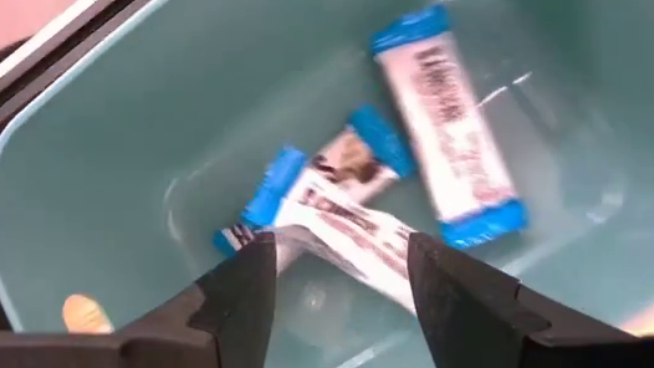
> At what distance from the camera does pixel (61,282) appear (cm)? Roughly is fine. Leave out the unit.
13
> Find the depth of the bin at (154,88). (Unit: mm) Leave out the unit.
134
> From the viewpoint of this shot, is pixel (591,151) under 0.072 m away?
no
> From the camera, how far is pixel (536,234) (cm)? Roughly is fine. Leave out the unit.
17
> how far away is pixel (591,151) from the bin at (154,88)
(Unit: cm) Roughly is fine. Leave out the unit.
17
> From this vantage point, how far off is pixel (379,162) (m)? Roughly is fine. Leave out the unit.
0.16
